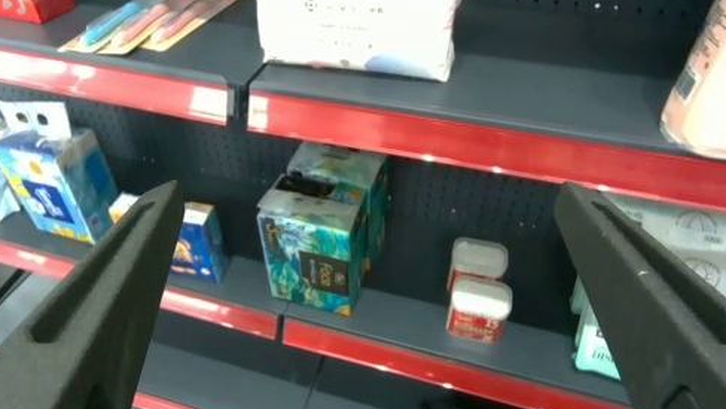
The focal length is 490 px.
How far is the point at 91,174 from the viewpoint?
75.4cm

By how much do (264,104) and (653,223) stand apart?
49.5 centimetres

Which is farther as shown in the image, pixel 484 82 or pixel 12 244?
pixel 12 244

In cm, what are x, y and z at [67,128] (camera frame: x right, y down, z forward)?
(-46.0, -11.8, 72.2)

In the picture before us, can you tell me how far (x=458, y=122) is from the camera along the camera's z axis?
1.459 feet

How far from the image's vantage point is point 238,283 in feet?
2.499

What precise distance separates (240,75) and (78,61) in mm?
187

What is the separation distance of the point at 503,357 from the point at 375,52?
1.544 feet

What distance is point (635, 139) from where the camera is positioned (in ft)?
1.405

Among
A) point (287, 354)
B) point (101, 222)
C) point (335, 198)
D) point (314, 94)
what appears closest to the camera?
point (314, 94)

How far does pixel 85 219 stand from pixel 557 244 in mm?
792

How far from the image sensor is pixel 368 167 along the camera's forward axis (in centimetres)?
70.7

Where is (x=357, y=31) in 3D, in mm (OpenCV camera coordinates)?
(-6, -166, 470)

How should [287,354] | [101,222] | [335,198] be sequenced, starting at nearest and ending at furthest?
[335,198] → [101,222] → [287,354]

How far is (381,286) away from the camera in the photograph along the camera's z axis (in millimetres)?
781

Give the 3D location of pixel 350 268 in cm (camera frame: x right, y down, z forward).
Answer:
(-1.9, 9.0, 66.4)

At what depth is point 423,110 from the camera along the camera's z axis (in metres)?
0.452

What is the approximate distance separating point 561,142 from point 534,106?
1.99 inches

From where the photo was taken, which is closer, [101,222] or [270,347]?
[101,222]

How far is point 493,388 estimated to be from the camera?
0.692m

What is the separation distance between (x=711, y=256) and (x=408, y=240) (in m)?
0.423

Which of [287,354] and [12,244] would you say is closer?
[12,244]

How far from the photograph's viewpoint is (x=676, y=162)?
418mm
